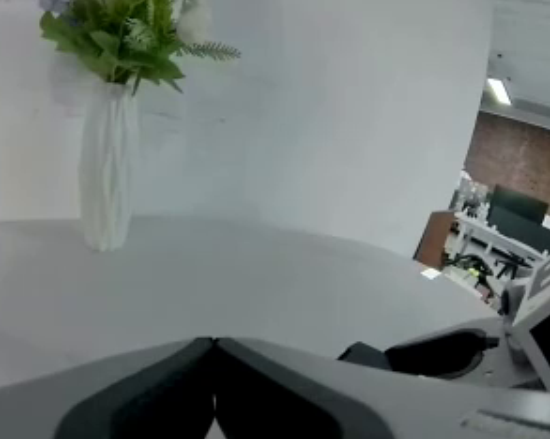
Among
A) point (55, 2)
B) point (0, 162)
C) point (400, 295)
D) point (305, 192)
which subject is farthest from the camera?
point (305, 192)

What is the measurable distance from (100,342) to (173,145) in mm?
321

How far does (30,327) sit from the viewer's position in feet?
0.595

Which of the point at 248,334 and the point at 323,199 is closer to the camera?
the point at 248,334

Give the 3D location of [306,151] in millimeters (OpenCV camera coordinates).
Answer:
(73, -151, 626)

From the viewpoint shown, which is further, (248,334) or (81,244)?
(81,244)

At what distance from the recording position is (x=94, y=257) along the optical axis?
0.301 metres

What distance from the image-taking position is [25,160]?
0.284m

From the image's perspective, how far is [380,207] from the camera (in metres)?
0.959

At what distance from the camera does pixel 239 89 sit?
46.0 centimetres

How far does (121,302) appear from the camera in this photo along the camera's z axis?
0.829 feet

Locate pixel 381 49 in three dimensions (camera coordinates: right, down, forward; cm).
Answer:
(29.3, -43.0, 66.6)

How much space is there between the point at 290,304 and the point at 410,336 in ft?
0.520

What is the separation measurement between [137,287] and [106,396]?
249 millimetres

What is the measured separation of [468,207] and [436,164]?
2.506m

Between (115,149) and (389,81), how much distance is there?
74.4cm

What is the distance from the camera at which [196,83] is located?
406 mm

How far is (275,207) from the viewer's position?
629 millimetres

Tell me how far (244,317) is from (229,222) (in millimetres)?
259

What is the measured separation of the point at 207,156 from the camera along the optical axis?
473 millimetres

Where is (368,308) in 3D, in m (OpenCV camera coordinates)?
(0.129, 0.120, 0.380)

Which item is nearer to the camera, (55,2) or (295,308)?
(55,2)

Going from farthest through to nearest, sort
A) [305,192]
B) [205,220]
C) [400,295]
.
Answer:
[305,192] > [205,220] > [400,295]
